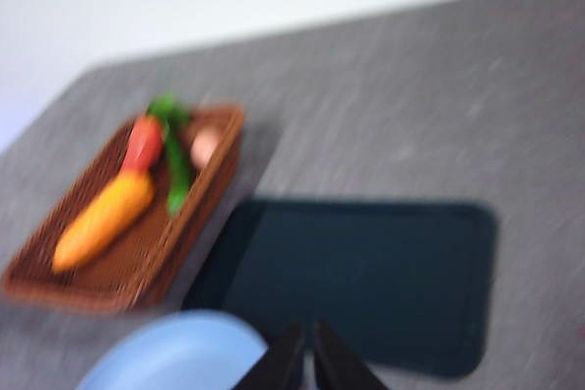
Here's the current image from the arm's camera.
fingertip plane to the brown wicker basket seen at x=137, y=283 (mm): 235
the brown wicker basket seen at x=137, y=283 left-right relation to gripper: left
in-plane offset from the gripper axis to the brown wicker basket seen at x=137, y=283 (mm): 145 left and 111 down
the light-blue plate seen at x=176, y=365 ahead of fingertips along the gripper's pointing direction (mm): 210
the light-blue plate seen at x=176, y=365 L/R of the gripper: left
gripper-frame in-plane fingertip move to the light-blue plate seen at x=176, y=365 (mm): 112 left and 177 down
